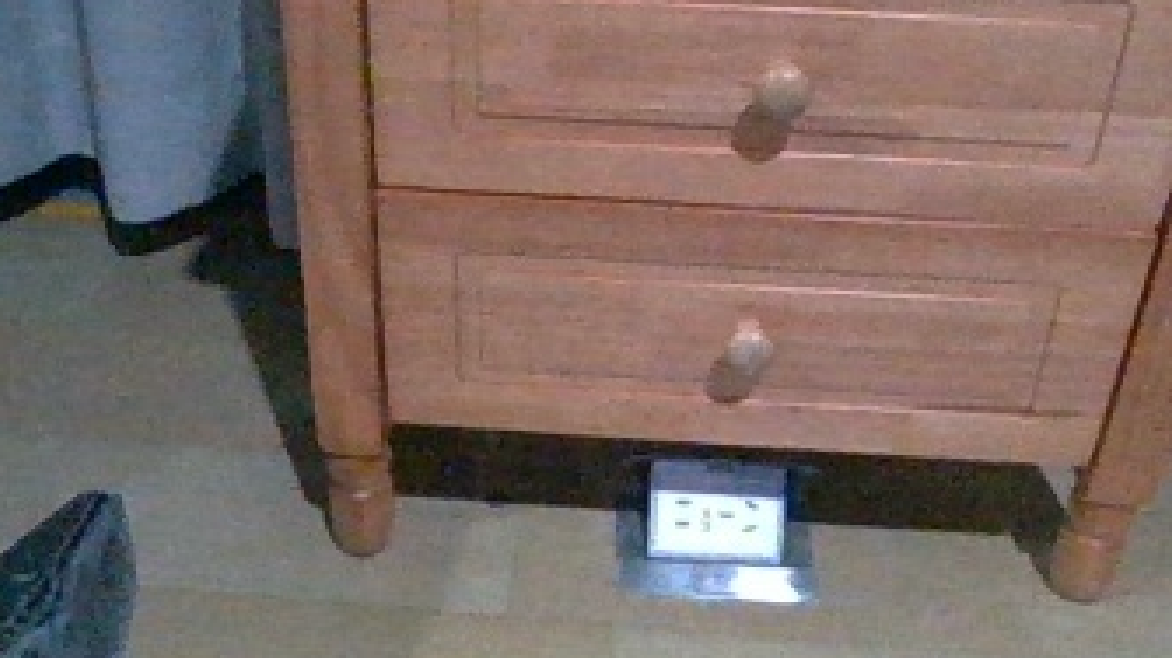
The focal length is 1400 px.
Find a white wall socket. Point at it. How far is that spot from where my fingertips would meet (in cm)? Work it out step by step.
Where the fingertips would meet: at (677, 556), depth ≈ 10.2 cm
White wall socket: at (715, 512), depth ≈ 82.0 cm
Ahead = object depth − fingertip depth = 82.0 − 10.2 = 71.8 cm
Right of the fingertips ≈ 8.5 cm
Down from the fingertips ≈ 12.6 cm
Distance = √(ahead² + right² + down²) = √(71.8² + 8.5² + 12.6²) = 73.4 cm
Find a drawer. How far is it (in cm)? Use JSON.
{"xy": [631, 50], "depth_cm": 60.6}
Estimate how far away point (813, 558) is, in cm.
81.6
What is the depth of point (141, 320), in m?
1.009
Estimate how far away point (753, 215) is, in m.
0.649
